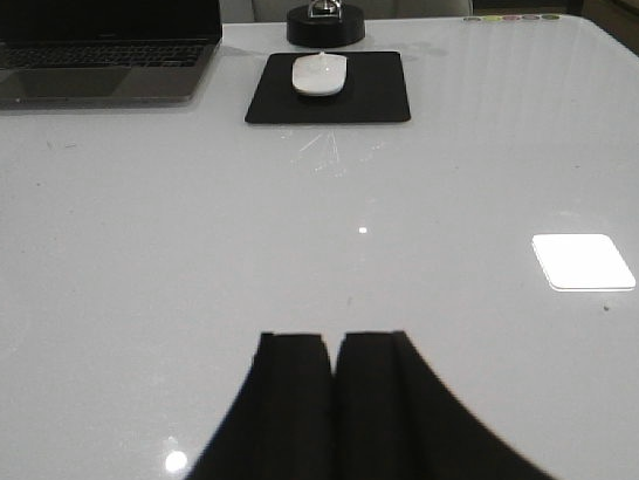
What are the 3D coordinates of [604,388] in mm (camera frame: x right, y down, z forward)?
(144, 75, 295)

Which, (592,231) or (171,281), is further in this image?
(592,231)

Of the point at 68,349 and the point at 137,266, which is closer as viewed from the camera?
the point at 68,349

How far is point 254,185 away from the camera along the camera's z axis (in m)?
0.469

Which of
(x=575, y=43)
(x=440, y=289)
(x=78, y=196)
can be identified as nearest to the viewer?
(x=440, y=289)

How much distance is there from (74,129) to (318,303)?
0.353 meters

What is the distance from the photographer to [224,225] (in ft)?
1.390

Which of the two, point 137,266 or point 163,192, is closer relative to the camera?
point 137,266

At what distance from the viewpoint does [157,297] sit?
1.186 feet

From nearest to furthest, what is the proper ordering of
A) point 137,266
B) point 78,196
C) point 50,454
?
point 50,454
point 137,266
point 78,196

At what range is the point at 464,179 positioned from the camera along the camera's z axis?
46.5 centimetres

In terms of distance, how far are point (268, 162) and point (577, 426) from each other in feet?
1.045

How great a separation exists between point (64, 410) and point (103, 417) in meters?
0.021

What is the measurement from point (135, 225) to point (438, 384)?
0.367 metres

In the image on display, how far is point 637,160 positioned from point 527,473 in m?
0.482

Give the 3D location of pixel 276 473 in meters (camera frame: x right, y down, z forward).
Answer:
(-0.006, 0.032, 0.081)

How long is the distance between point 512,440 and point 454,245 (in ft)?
0.497

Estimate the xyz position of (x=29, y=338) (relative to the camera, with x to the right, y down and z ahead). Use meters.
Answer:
(-0.166, 0.057, 0.337)

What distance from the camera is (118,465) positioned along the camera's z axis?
270 millimetres

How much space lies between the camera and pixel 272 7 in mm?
993

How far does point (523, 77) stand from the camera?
643mm

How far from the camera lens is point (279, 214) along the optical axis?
433 mm

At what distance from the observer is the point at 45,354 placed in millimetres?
327
